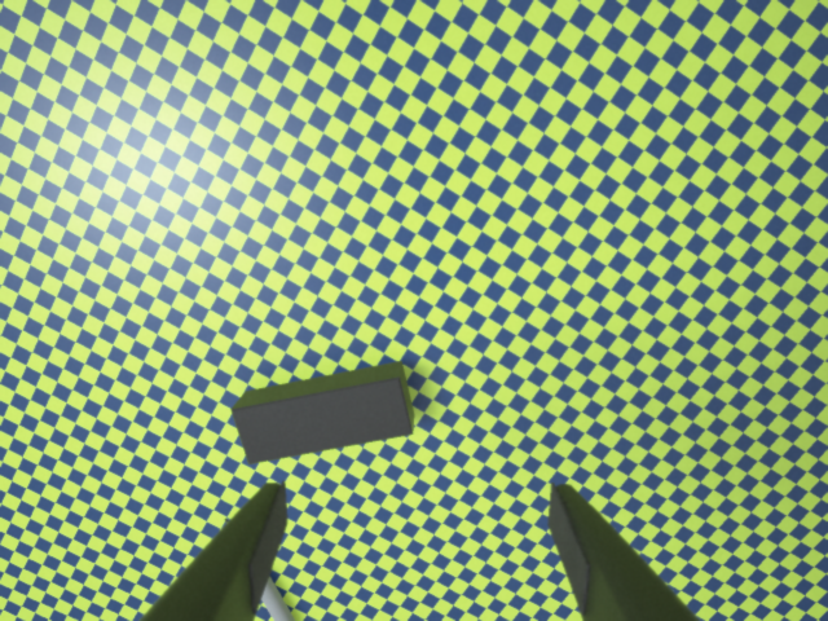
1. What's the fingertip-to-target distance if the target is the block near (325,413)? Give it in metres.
0.10
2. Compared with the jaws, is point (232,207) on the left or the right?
left
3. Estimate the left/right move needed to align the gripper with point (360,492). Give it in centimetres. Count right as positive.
-3
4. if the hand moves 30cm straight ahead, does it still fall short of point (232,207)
nope
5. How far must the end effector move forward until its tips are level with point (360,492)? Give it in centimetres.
12
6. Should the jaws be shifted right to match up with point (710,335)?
yep
